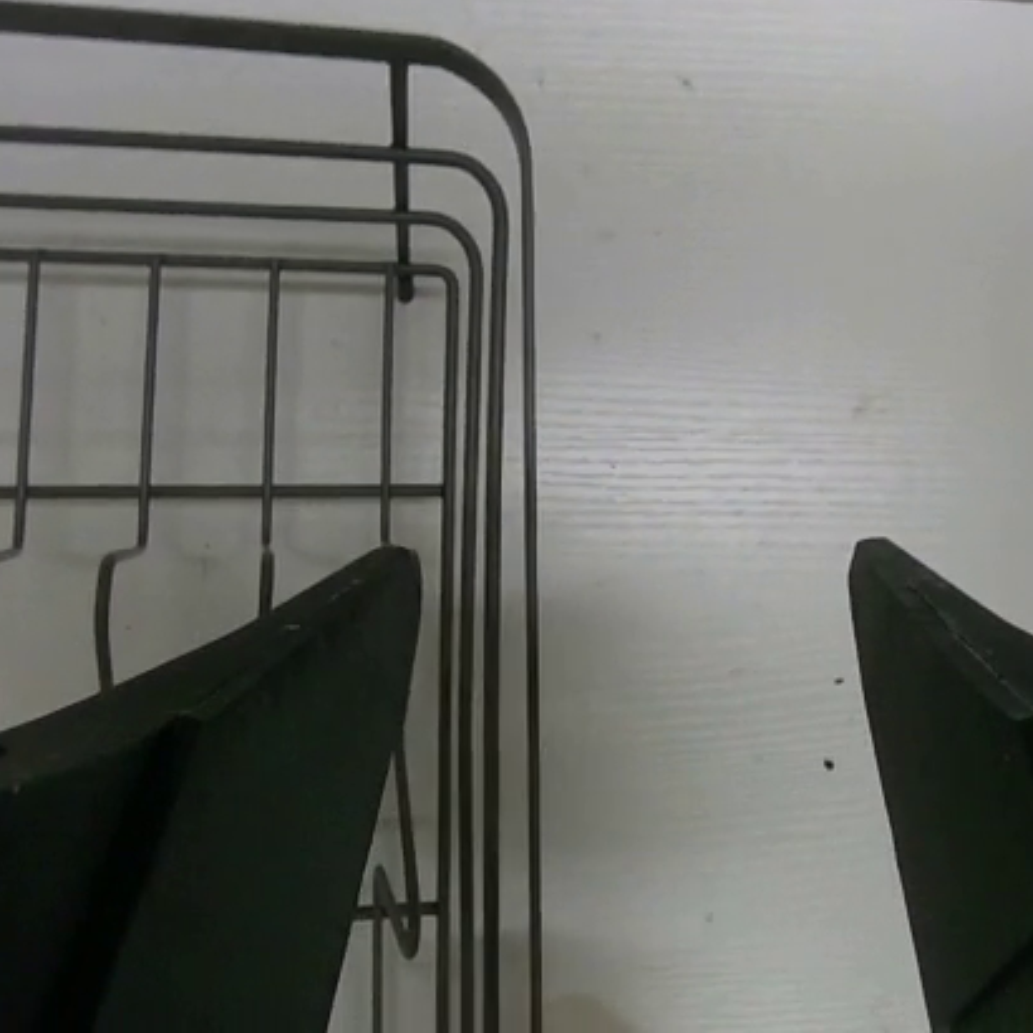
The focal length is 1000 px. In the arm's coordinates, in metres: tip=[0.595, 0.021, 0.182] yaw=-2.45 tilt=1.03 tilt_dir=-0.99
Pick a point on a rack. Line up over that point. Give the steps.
Rack: pixel (462, 331)
Spot straight below the gripper: (561, 576)
Gap right in the picture ≈ -0.030 m
Gap up in the picture ≈ 0.072 m
Picture right, in the arm's axes = (cos(yaw), sin(yaw)) = (cos(-2.45), sin(-2.45)) = (-0.770, -0.638)
Picture up, in the arm's axes = (-sin(yaw), cos(yaw)) = (0.638, -0.770)
Move = gap right × picture right + gap up × picture up = -0.030 × (-0.770, -0.638) + 0.072 × (0.638, -0.770) = (0.069, -0.036) m
New position = tip + move = (0.595, 0.021) + (0.069, -0.036) = (0.664, -0.015) m
Distance to move = √(0.069² + (-0.036)²) = 0.078 m
Lined up to begin with (within 0.02 m)? 0.078 ≥ 0.02, so no
